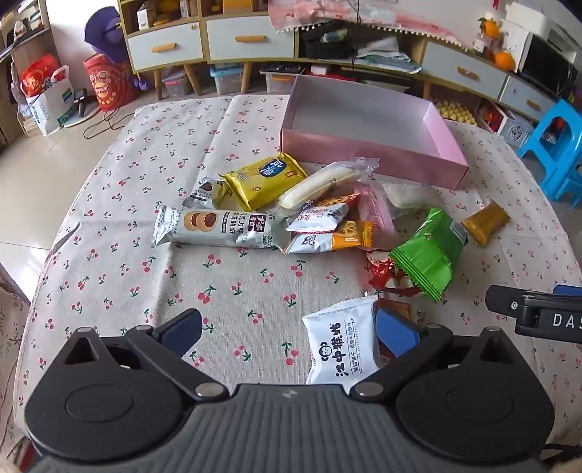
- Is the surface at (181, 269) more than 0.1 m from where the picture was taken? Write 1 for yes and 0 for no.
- 1
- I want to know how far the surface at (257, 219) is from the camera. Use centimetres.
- About 23.9 cm from the camera.
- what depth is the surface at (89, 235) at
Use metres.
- Depth: 0.262 m.
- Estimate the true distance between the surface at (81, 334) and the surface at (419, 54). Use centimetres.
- About 129.7 cm apart.
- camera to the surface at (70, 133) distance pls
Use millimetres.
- Roughly 1030 mm.
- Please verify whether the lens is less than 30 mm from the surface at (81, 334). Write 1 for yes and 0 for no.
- 0
